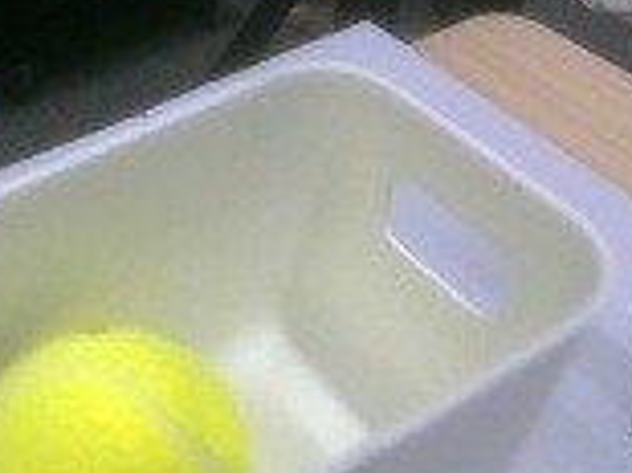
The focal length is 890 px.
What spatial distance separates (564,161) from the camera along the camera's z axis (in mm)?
362

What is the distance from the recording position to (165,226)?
224mm

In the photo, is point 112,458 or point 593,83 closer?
point 112,458

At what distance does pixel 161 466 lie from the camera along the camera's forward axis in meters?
0.19

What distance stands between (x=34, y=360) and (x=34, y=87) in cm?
131.7

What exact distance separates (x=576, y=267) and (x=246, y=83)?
0.09m

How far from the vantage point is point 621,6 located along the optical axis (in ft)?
5.81

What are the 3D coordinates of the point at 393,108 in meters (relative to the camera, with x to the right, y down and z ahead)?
(0.018, -0.032, 0.223)

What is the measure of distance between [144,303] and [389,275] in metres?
0.07

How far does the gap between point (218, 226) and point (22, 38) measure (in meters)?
1.12

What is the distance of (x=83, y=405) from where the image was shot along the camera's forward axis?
0.623ft

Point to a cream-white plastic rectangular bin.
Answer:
(491, 356)

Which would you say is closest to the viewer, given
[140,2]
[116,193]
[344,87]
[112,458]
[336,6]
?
[112,458]

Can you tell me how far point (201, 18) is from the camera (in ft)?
5.20

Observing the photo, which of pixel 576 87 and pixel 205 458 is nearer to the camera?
pixel 205 458

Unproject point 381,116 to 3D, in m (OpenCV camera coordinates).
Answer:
(0.016, -0.030, 0.226)

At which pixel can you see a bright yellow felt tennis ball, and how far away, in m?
[103, 454], 0.187 m

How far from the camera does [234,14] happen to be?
5.239 feet

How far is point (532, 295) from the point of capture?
0.21 m
